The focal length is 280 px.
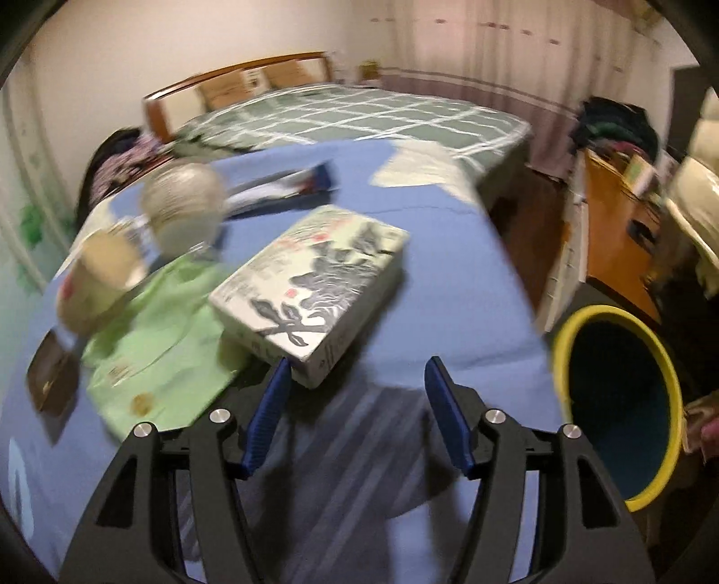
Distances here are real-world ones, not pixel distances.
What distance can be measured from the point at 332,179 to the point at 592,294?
0.58 meters

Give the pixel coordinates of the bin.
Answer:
[620, 404]

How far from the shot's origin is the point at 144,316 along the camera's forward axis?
17.2cm

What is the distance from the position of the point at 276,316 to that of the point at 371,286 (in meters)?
0.05

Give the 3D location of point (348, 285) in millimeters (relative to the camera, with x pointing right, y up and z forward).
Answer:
(-4, 5, 144)

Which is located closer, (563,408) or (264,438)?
(264,438)

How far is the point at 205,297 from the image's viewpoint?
167mm

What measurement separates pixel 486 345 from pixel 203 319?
0.18m

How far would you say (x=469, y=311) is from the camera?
17.6cm

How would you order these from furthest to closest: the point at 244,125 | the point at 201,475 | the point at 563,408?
the point at 244,125 → the point at 563,408 → the point at 201,475

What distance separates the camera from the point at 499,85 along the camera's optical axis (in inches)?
72.25

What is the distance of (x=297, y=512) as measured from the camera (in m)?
0.10

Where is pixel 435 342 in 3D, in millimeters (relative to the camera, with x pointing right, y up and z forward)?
(48, -30, 161)

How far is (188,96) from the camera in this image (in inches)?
57.64

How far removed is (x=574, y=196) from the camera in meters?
1.17

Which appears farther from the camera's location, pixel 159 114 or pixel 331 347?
pixel 159 114

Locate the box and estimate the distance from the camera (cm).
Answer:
(309, 288), 14.1 cm

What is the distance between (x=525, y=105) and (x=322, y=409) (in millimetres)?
2957

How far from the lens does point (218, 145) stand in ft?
3.88
